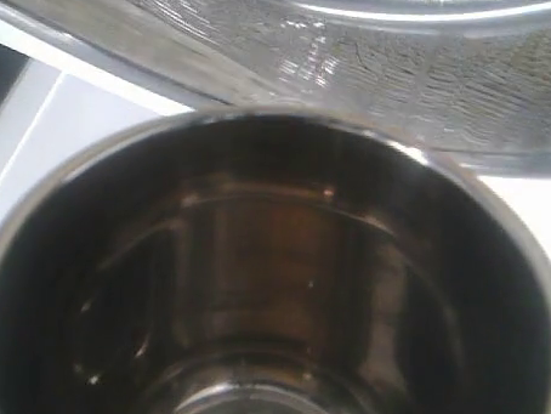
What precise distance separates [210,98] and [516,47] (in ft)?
0.253

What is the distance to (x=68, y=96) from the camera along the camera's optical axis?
33.17 inches

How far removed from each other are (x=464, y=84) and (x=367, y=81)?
2.4 cm

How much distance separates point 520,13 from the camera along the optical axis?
0.138 m

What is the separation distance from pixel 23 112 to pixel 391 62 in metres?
0.773

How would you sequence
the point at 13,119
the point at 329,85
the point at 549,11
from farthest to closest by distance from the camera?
the point at 13,119, the point at 329,85, the point at 549,11

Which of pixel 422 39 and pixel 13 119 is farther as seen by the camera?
pixel 13 119

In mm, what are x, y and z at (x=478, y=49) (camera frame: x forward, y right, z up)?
(142, 48, 37)

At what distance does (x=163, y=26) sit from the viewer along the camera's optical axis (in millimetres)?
166

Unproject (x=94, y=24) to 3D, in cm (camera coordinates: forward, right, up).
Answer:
(15.8, -4.9, 4.9)

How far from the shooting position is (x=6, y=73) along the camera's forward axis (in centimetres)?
82.2

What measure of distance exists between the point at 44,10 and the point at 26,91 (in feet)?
2.428

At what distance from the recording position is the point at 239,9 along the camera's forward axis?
16.8 centimetres

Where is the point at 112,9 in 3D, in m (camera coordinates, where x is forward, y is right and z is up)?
(0.161, -0.045, 0.054)

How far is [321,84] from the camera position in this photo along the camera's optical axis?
0.159 m

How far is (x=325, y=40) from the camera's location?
16.2cm

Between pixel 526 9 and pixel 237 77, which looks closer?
pixel 526 9

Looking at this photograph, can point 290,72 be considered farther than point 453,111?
Yes

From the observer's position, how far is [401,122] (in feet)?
0.484

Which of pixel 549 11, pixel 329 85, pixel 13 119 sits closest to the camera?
pixel 549 11

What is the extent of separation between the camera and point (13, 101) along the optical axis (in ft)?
2.677

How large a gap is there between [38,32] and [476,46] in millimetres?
111
